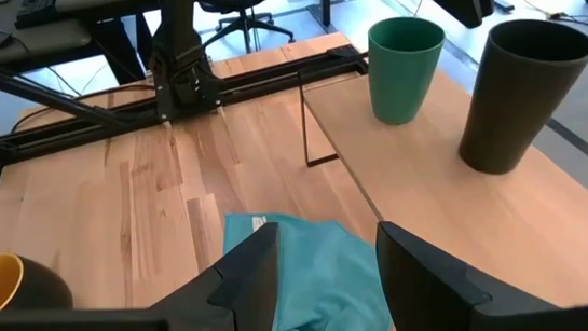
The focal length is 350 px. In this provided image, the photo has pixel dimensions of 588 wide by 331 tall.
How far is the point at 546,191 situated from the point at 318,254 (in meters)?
0.26

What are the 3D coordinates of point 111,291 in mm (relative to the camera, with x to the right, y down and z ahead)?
(-245, 169, 466)

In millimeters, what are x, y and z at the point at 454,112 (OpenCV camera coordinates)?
(196, -64, 427)

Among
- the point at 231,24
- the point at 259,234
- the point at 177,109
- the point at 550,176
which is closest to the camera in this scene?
the point at 259,234

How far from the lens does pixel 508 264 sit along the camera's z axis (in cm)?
28.6

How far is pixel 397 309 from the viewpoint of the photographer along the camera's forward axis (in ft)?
0.29

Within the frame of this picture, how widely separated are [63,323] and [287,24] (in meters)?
3.24

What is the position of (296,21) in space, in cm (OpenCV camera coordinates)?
(1.9, -124.0, 305.8)

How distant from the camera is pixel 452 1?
12.30 inches

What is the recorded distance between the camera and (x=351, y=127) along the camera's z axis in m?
0.43

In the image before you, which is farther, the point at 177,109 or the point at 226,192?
the point at 177,109

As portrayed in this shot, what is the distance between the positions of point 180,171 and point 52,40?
59.5 cm

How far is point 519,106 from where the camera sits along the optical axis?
0.29 m

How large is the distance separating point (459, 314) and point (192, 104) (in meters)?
0.71

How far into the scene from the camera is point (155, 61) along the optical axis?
2.130ft

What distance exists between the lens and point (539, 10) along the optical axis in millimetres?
2889

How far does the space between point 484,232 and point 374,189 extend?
0.352 ft

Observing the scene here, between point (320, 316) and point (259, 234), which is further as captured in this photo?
point (320, 316)

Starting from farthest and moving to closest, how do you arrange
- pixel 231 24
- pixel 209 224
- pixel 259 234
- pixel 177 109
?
pixel 231 24, pixel 177 109, pixel 209 224, pixel 259 234

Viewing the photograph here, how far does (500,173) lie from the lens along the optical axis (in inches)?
13.85

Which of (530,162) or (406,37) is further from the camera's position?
(406,37)

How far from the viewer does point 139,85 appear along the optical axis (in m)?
0.82

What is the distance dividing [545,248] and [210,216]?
1.392ft
